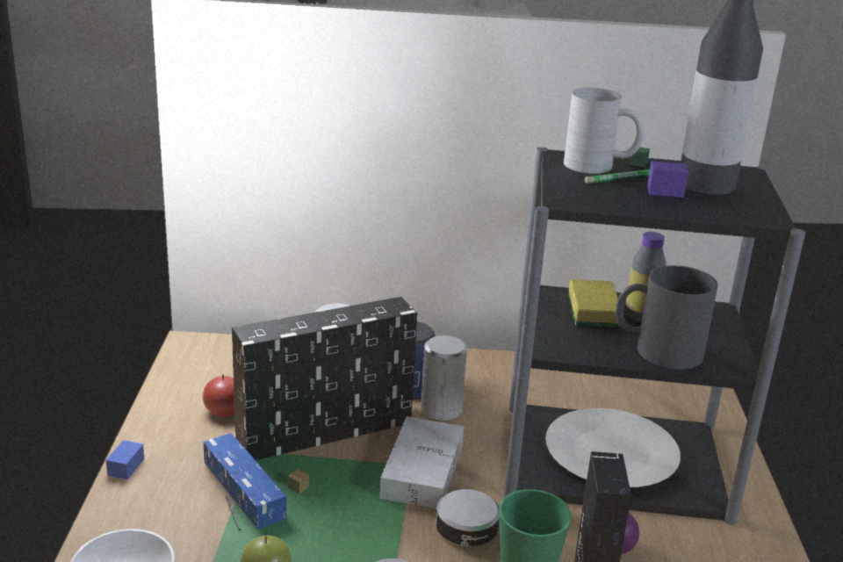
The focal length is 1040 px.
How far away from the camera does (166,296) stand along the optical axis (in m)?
3.909

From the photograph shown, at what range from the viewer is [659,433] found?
1.596m

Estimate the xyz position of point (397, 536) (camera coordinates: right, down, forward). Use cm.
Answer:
(-3.2, 34.1, 139.0)

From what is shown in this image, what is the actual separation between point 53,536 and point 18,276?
61.79 inches

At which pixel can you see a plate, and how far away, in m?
(614,435), 1.599 m

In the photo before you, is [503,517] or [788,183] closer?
[503,517]

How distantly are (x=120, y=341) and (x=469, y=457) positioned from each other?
7.624ft

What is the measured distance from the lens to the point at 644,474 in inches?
59.24

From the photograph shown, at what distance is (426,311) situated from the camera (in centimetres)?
188.4

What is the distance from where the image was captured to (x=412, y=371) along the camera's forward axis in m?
1.586

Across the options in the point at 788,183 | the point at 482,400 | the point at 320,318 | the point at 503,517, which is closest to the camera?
the point at 503,517

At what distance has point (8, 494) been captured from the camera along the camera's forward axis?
284.2cm

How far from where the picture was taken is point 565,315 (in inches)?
58.76

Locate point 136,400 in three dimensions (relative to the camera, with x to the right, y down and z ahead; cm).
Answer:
(-45.0, 18.9, 164.8)

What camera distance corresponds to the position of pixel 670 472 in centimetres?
150.5

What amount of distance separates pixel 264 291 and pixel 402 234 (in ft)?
0.900

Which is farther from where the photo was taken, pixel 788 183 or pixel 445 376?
pixel 788 183

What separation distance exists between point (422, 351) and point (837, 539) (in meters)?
1.758
